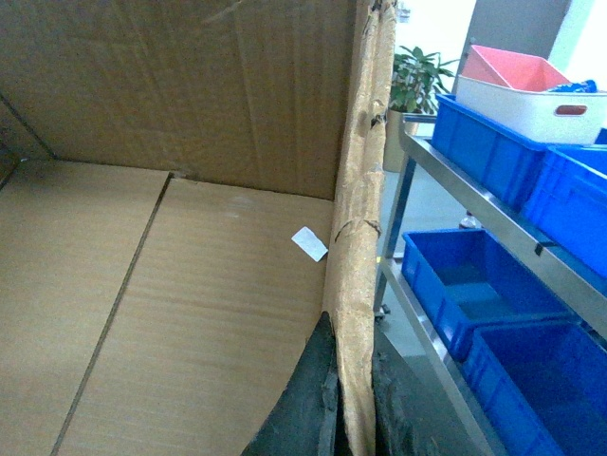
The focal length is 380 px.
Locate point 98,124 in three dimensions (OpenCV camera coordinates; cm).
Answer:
(-16.2, -8.5, 29.0)

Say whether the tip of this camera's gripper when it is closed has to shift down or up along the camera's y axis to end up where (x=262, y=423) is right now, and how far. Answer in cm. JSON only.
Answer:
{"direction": "down", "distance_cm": 9.2}

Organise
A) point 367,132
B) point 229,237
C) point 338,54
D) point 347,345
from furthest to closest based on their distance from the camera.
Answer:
point 229,237
point 338,54
point 367,132
point 347,345

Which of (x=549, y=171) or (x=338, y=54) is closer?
(x=338, y=54)

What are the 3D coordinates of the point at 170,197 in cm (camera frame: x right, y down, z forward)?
(-11.8, -3.3, 32.1)

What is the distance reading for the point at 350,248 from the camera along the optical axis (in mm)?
86

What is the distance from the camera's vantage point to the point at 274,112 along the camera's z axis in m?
0.251

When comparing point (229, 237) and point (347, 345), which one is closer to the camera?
point (347, 345)

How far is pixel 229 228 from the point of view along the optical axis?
0.307 m

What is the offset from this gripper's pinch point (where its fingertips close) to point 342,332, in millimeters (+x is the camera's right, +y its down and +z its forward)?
(-2, -3, -24)

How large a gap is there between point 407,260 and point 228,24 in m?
1.350

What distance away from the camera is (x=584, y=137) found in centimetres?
93.2

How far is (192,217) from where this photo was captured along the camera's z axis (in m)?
0.311

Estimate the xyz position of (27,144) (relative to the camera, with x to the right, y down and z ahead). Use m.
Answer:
(-0.242, -0.078, 0.325)

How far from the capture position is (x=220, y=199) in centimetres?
32.2

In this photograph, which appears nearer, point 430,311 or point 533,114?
point 533,114

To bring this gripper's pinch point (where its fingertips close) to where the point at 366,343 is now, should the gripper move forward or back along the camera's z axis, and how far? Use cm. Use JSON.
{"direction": "back", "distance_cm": 2.4}

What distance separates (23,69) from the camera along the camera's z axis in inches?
9.84

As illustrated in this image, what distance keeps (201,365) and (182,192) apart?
14.8 centimetres

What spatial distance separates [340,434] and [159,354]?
0.217 metres

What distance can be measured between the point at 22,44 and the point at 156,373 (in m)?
0.221

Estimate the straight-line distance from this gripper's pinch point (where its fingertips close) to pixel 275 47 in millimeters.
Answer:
171

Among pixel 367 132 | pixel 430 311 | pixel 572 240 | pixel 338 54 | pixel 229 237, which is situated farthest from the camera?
pixel 430 311

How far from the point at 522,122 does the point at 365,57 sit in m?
0.980

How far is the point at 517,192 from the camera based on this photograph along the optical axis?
881 mm

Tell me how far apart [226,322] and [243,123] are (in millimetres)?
140

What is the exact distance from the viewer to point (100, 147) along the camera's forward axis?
316mm
